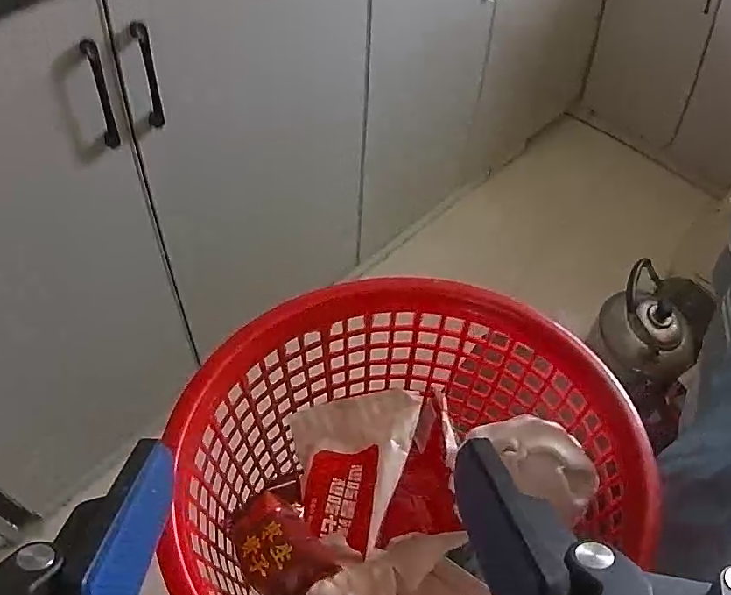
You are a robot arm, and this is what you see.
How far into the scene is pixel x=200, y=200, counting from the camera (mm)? 660 mm
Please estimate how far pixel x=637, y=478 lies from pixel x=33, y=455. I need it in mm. 756 mm
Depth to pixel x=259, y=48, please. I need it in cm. 59.0 cm
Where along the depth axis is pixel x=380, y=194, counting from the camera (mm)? 1007 mm
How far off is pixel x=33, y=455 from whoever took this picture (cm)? 64.5 cm
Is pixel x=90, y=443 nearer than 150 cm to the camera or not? yes
